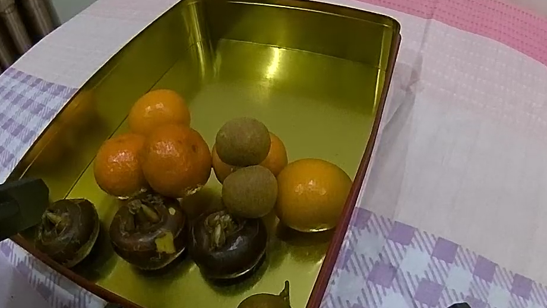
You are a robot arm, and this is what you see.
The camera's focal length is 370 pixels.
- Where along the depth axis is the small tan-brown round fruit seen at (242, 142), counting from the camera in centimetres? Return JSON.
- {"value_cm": 16.1}
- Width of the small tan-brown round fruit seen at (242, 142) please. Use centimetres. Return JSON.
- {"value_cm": 2.5}
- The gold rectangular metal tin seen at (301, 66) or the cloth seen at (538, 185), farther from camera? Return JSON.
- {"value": "gold rectangular metal tin"}
